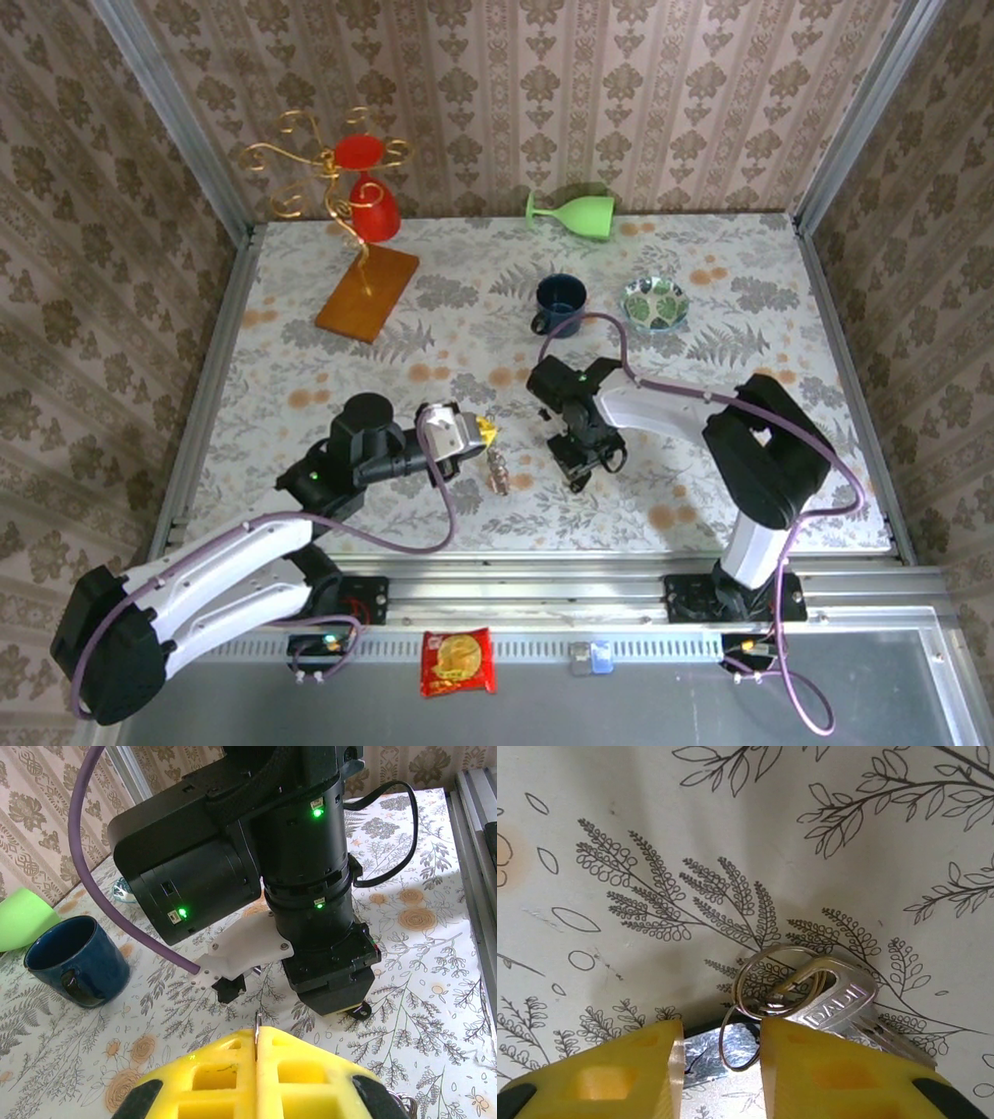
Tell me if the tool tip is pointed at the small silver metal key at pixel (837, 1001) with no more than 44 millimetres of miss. Yes
